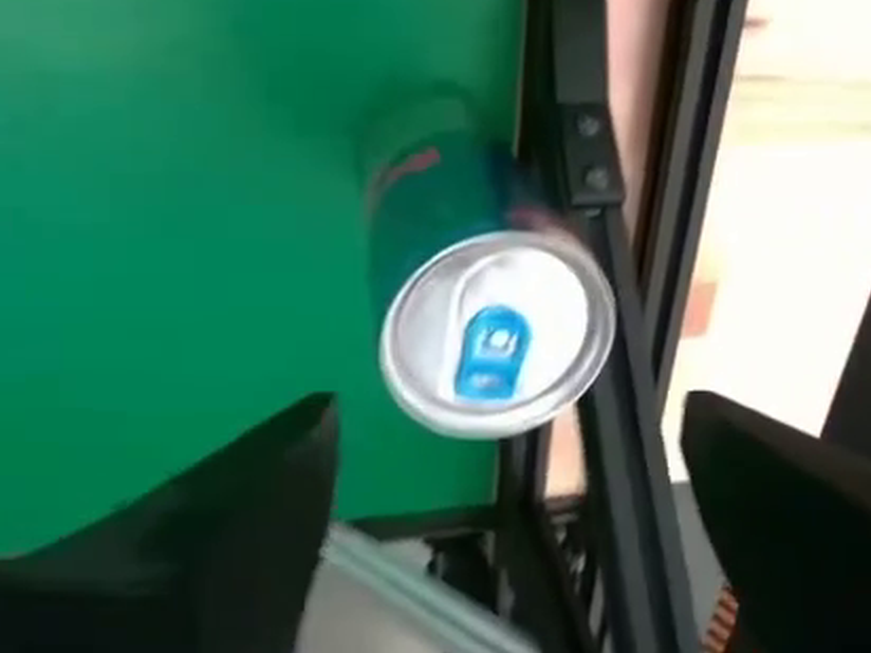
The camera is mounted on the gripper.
Input: The black frame rail at 576,146 sits on which side of the fingers, left or right?
Output: Right
Input: Could you tell me how far to the left or right the teal canned beverage at 493,341 is from the fingers? Measure in millimeters.
Output: Left: 4 millimetres
Input: how far forward along the tool axis is the teal canned beverage at 493,341 relative to the finger tips
Measure in millimeters.
Output: 43 millimetres
Input: Along the approach axis only, how far from the fingertips to the black frame rail at 576,146? Measure in millimeters.
Output: 124 millimetres
